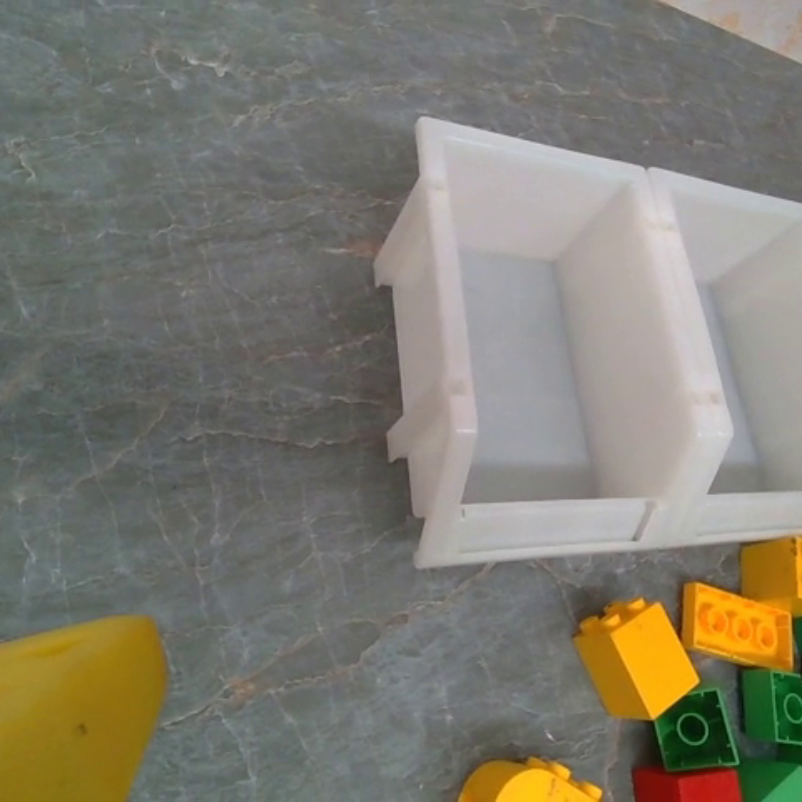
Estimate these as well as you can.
Suppose the gripper slides to the right. Is it moving toward the green brick at [695, 736]?
Yes.
Toward which side edge of the image should the small orange-yellow rectangular plastic brick at [639, 667] be moved to line up with the gripper?
Left.
